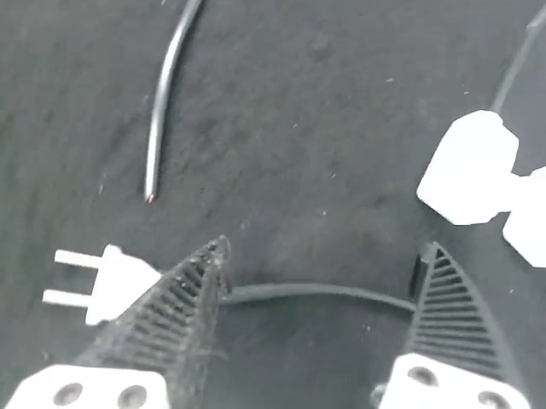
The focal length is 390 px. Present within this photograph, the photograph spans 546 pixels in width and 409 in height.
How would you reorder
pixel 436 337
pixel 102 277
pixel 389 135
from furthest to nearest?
pixel 389 135, pixel 102 277, pixel 436 337

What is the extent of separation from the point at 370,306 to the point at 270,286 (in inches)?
1.82

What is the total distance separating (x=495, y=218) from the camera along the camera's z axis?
7.67 inches

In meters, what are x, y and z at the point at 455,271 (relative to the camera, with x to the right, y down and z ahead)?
(0.053, 0.020, 0.111)

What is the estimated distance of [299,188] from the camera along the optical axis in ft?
0.546

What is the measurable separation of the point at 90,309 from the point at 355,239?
0.356ft

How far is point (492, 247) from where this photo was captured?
191 mm

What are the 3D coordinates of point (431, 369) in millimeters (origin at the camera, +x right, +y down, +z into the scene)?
(32, 33, 76)

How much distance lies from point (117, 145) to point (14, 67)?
44mm

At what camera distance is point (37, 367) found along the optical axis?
5.08 inches

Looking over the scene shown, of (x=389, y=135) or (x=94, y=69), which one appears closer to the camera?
(x=94, y=69)

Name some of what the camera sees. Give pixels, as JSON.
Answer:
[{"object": "black cord", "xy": [316, 292]}]

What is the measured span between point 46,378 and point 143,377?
0.059ft

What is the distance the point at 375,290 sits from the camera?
17.0cm

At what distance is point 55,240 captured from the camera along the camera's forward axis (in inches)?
5.36

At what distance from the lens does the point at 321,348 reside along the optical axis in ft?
0.521

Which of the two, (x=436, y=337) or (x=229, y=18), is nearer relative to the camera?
(x=436, y=337)

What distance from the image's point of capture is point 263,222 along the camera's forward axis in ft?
0.523
